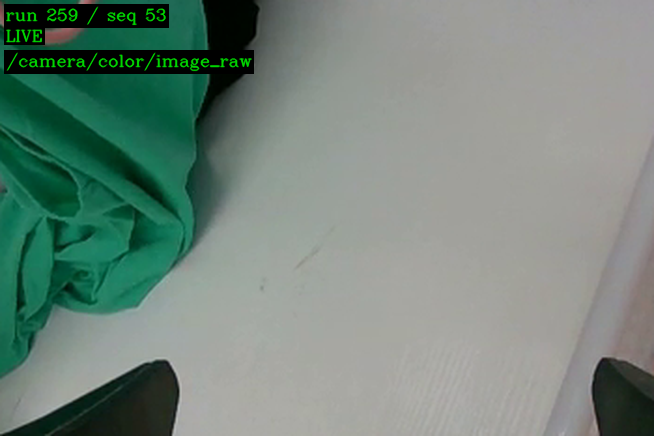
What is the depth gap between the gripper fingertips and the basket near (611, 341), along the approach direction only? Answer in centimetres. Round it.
Around 9 cm.
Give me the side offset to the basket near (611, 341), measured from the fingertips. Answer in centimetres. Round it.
9 cm to the right.
